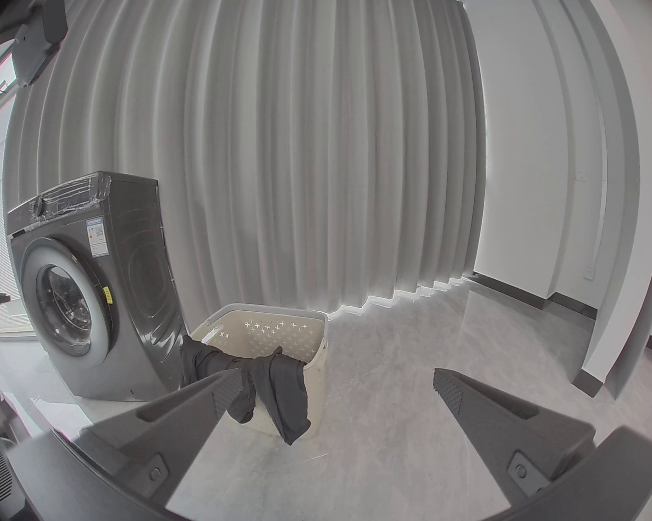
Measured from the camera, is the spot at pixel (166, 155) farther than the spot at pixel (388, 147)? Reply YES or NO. NO
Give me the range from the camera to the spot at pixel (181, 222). 86.6 centimeters
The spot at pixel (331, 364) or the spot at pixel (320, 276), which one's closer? the spot at pixel (331, 364)
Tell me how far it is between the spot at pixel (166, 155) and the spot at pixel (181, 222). 31.5 centimeters
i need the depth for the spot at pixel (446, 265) 152.8 centimeters
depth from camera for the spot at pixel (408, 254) 135.7 centimeters
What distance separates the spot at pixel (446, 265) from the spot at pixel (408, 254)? 45.4 centimeters
